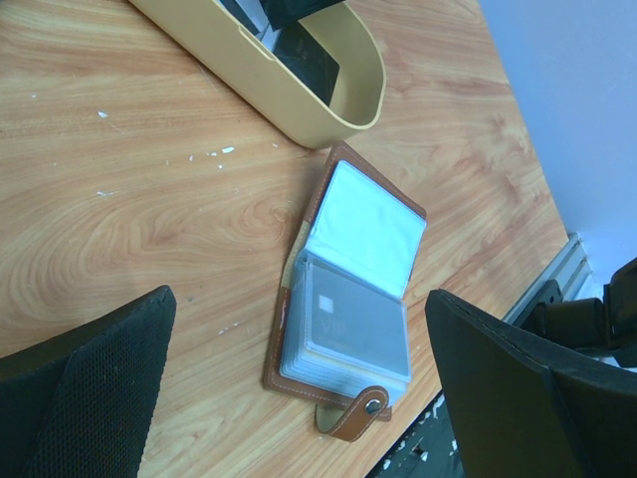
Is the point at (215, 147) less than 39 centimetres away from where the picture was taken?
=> yep
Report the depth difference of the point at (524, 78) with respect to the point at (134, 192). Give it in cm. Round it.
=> 50 centimetres
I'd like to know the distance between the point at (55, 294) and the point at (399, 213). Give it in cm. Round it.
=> 21 centimetres
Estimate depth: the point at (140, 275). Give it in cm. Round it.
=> 19 centimetres
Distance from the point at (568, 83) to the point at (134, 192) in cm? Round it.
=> 70 centimetres
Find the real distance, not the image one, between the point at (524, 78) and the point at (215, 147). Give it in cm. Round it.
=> 64 centimetres
